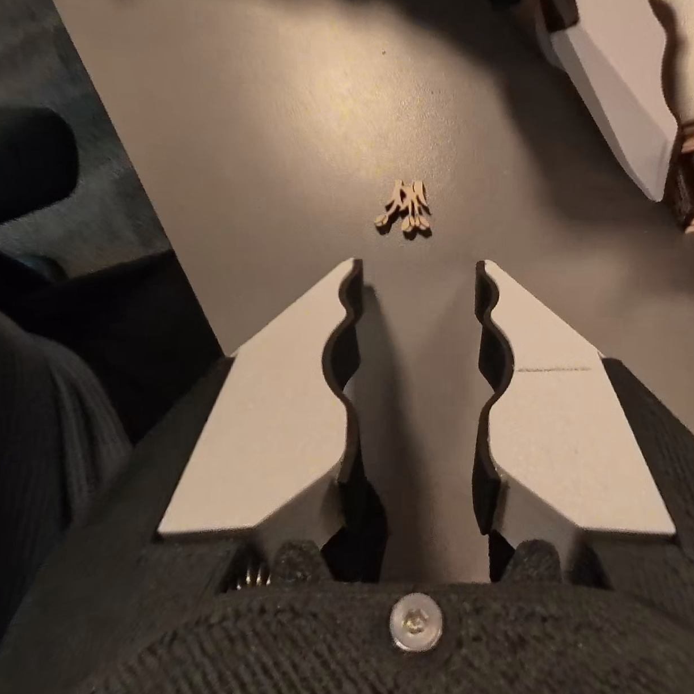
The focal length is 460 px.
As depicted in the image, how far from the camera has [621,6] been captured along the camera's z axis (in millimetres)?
98

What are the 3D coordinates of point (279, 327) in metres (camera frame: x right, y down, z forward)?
(-0.014, -0.005, 0.107)

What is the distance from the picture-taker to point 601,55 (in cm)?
10.4

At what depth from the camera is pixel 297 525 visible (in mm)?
72

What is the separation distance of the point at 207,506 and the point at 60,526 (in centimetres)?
18.3

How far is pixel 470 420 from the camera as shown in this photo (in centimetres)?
14.4

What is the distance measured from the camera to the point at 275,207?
0.17 meters

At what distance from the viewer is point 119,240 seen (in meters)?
1.03

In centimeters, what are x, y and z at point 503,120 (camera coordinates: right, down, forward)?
(5.8, -8.3, 15.3)

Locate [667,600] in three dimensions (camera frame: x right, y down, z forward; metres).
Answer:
(0.039, 0.031, 0.053)

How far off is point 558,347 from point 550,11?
0.287ft

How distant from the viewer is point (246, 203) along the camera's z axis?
0.18 metres

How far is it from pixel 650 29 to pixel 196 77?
16.7 centimetres

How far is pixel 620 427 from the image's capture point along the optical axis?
2.88 inches

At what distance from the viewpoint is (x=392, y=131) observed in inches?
6.45
